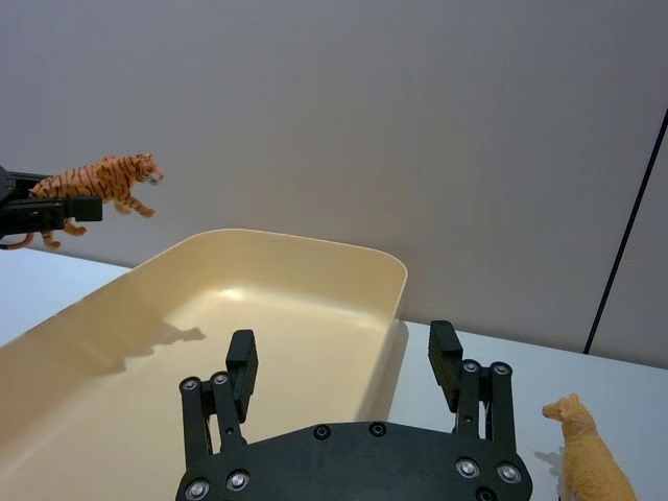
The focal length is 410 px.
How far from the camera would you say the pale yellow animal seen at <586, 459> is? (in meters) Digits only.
0.242
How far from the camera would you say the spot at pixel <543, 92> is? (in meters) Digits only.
0.328
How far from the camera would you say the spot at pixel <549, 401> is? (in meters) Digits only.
0.348
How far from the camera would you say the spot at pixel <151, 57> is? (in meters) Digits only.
0.419
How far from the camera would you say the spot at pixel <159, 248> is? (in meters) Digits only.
0.531
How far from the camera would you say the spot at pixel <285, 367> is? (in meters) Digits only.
0.380
